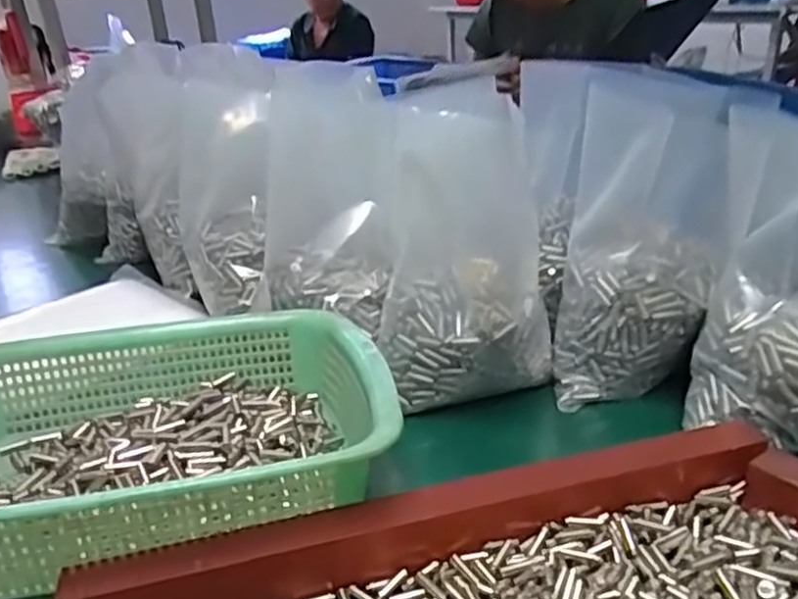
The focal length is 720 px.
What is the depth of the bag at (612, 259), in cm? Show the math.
Edge pixels: (621, 68), (621, 401)
True size ≈ 26.5 cm
Size in the image = 401 - 68 = 333 px
Distance from the camera = focal length · true size / size in the image = 720 · 26.5 / 333 = 57.3 cm
